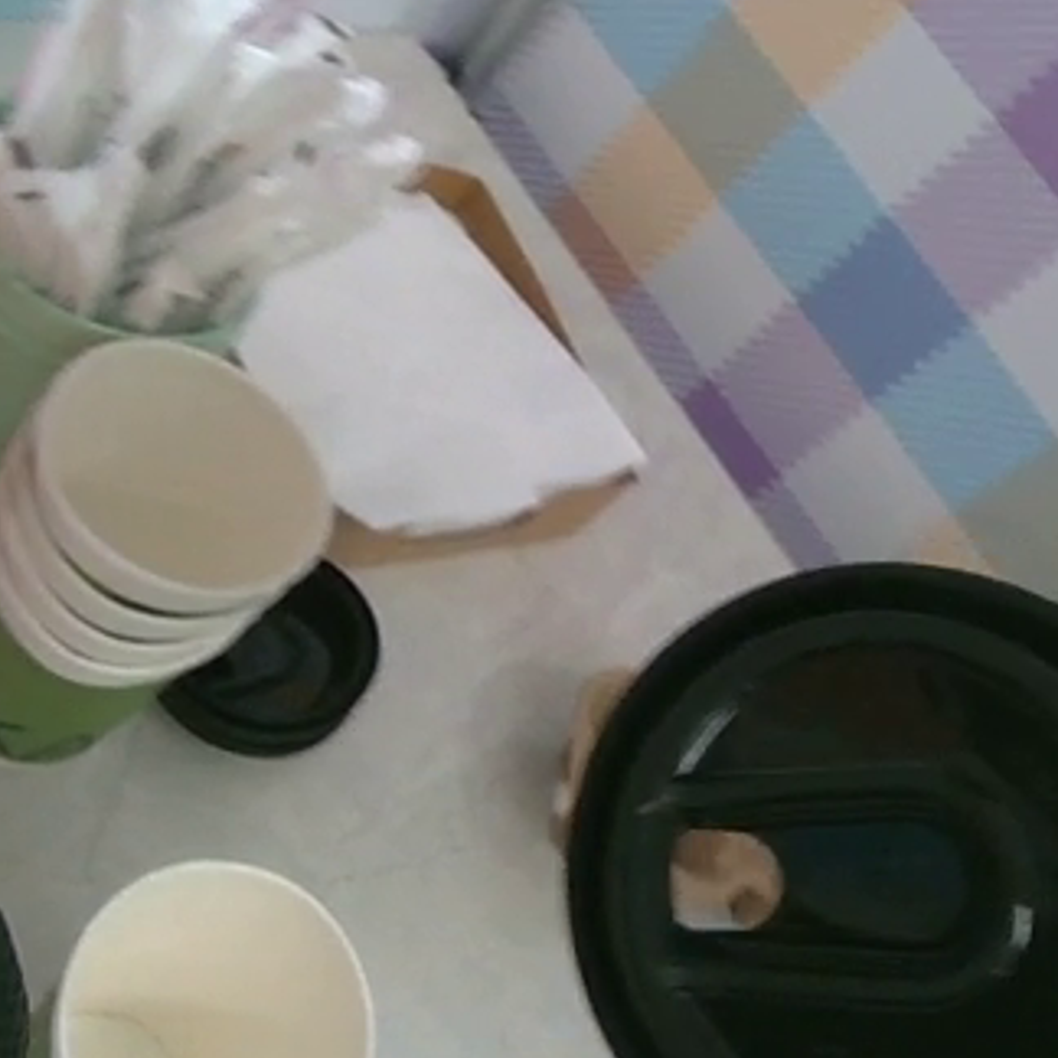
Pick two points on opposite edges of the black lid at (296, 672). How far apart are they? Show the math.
Actual size ≈ 8.2 cm
Opposite edges: (210, 743), (370, 612)
Size in the image = √((370 - 210)² + (743 - 612)²) = 207 px
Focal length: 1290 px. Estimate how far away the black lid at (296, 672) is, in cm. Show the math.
Distance from the camera = focal length · actual size / size in the image = 1290 · 8.2 / 207 = 51.1 cm
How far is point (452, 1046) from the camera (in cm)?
49.7
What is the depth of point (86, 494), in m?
0.416
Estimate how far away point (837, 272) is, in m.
0.844
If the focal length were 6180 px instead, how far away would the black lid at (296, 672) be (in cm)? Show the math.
Distance from the camera = focal length · actual size / size in the image = 6180 · 8.2 / 207 = 244.8 cm
